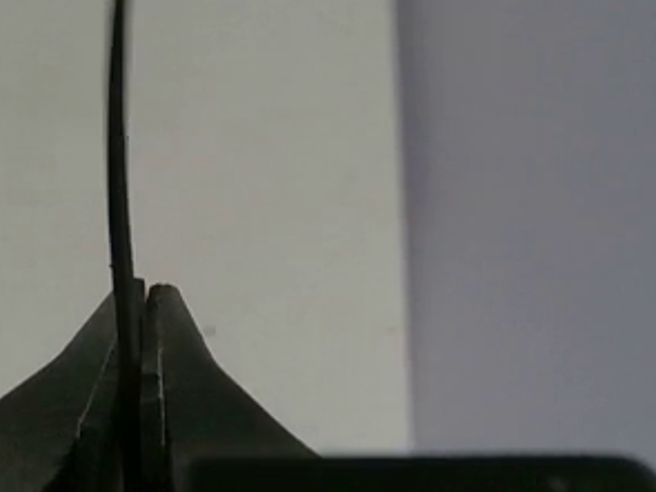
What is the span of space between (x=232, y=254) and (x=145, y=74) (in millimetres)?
135

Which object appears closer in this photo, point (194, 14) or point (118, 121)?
point (118, 121)

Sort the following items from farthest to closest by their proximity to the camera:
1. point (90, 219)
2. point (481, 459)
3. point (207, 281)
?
point (207, 281)
point (90, 219)
point (481, 459)

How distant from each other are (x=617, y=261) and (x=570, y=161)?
2.76 inches

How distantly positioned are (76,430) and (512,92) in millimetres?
549

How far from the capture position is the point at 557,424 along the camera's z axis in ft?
2.118

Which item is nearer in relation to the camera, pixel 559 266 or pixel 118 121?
pixel 118 121

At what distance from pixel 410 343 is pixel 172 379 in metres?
0.605

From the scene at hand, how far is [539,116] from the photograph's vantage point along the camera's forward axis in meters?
0.594

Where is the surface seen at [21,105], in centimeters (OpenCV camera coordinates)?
(-14.8, -6.8, 40.2)

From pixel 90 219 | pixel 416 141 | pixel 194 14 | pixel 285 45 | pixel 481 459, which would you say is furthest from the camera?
pixel 416 141

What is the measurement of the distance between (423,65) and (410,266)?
0.150m

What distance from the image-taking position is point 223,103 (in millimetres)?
530

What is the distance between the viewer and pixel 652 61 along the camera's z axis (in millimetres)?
548

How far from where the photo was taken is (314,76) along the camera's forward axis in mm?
609

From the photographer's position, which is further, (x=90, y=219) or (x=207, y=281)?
(x=207, y=281)

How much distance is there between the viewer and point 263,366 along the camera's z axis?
0.594 metres

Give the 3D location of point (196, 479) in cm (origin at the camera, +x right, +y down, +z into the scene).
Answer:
(-0.5, 0.9, 3.3)

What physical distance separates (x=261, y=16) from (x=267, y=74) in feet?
0.122

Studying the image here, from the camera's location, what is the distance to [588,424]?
0.634 meters

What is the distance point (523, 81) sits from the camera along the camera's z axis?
0.592 metres

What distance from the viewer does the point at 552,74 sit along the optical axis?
1.906 ft

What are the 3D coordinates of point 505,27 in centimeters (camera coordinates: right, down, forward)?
(11.4, -14.3, 58.9)
